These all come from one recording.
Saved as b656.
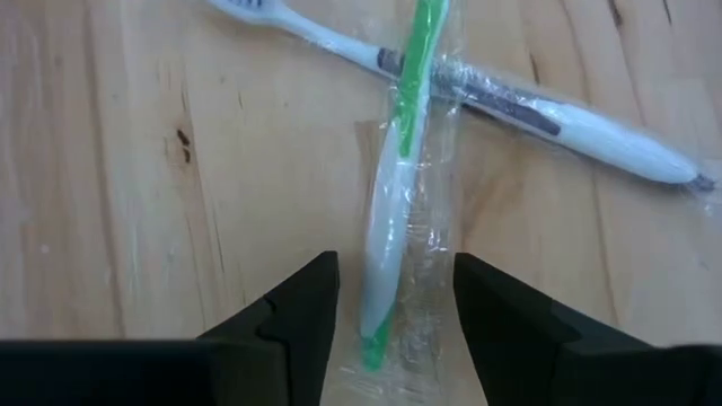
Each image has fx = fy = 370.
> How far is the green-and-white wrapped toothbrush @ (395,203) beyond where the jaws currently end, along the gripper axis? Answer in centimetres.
0.9 centimeters.
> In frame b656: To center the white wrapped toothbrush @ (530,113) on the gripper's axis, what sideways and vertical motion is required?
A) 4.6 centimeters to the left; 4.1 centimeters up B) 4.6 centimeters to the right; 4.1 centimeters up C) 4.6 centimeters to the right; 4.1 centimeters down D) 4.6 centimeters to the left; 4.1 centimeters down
B)
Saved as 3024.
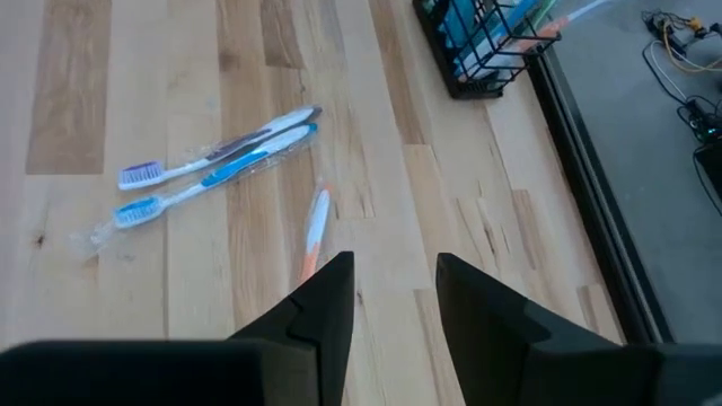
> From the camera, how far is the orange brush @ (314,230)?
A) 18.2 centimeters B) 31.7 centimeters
B)
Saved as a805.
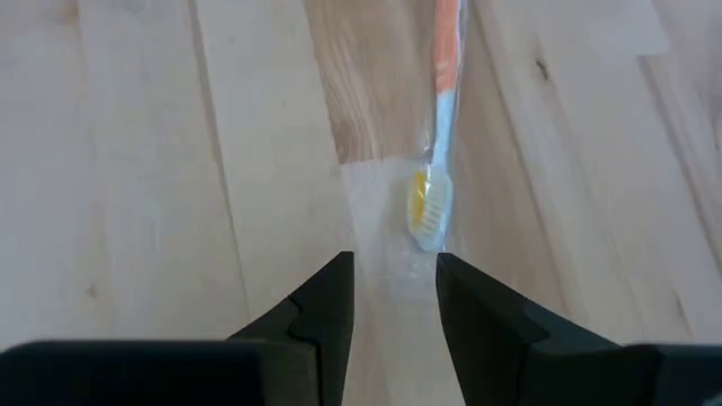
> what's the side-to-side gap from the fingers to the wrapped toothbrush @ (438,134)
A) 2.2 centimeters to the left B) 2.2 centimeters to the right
B)
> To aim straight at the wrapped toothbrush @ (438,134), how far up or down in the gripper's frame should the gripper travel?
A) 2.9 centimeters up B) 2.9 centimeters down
A)
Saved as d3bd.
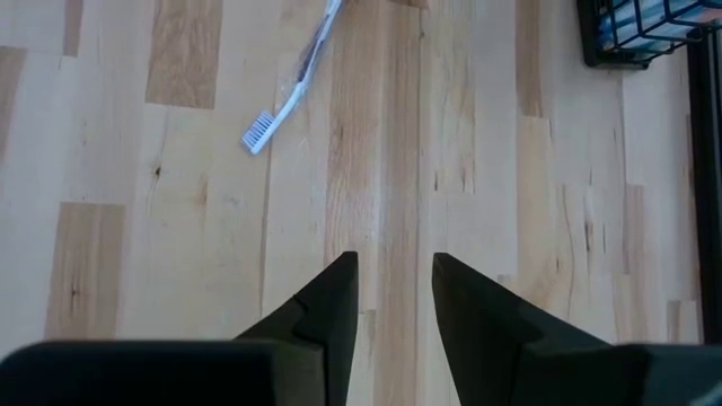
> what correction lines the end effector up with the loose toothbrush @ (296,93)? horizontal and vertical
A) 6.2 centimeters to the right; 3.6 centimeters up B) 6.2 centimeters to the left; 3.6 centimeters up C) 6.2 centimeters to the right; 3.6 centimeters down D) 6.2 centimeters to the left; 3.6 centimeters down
B)
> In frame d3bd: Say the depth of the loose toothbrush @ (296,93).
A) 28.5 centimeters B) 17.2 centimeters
A)
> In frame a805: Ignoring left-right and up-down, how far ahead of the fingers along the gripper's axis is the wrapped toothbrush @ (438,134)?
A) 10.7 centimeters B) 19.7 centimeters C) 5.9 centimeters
C)
